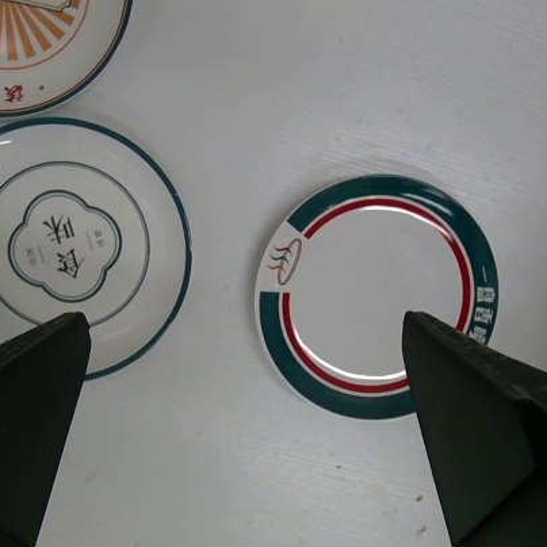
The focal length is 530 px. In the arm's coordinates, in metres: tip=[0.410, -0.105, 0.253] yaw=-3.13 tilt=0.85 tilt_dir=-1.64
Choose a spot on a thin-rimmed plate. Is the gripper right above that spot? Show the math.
Thin-rimmed plate: pixel (52, 218)
Going straight down, the gripper lands at: (225, 273)
Gap right in the picture: about -0.120 m
Gap up in the picture: about 0.039 m
Picture right, in the arm's axes = (cos(yaw), sin(yaw)) = (cos(-3.13), sin(-3.13)) = (-1.000, -0.012)
Picture up, in the arm's axes = (-sin(yaw), cos(yaw)) = (0.012, -1.000)
Move = gap right * picture right + gap up * picture up = -0.120 * (-1.000, -0.012) + 0.039 * (0.012, -1.000) = (0.120, -0.038) m
Goal = tip + move = (0.410, -0.105) + (0.120, -0.038) = (0.530, -0.143) m
Distance to move = sqrt(0.120^2 + (-0.038)^2) = 0.126 m
Lined up (within 0.02 m)? 0.126 >= 0.02, so no
